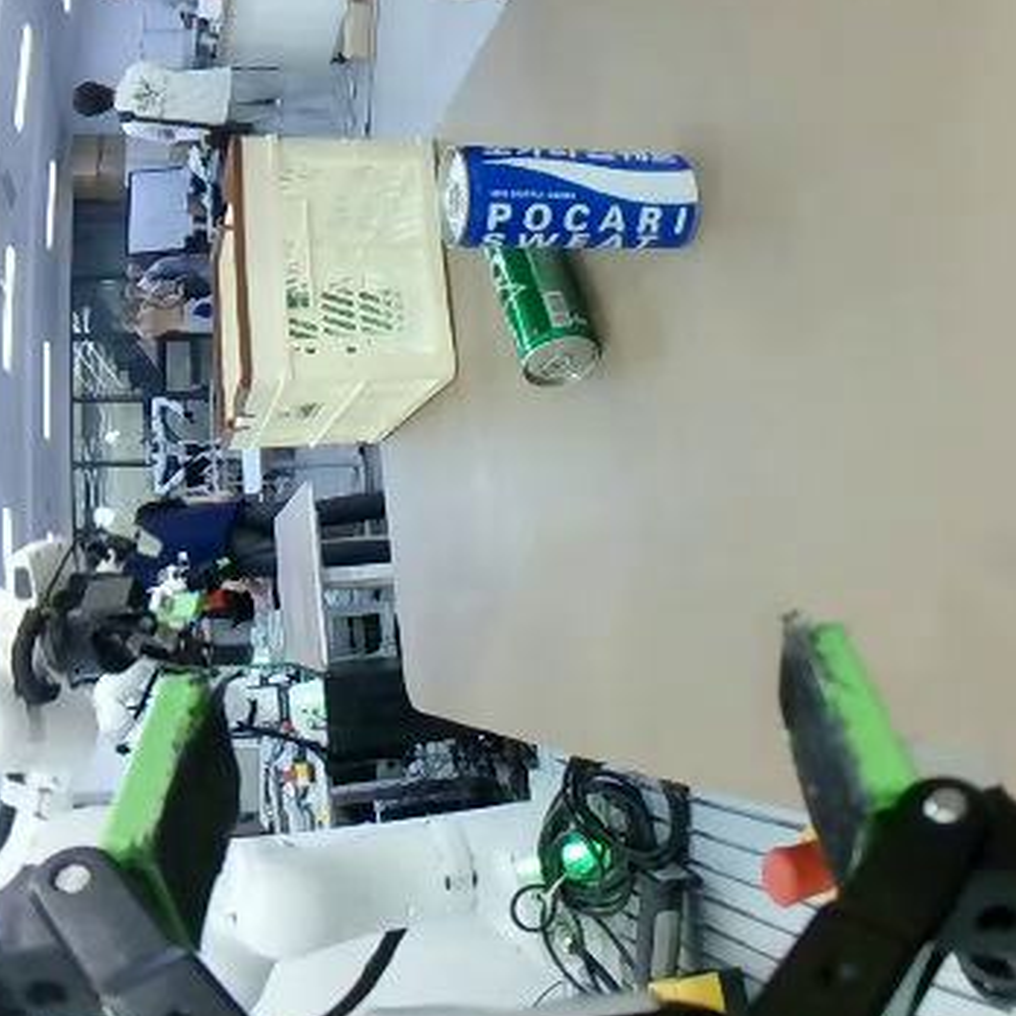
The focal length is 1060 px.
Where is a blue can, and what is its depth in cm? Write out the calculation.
Location: (570, 202)
Endpoints: (444, 196), (698, 202)
Size in the image = √((698 − 444)² + (202 − 196)²) = 254 px
Real size ≈ 13.5 cm
Distance = focal length × real size ÷ size in the image = 1060 × 13.5 ÷ 254 = 56.3 cm
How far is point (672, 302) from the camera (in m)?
0.60
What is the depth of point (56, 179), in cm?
549.7
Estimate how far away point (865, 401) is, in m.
0.44
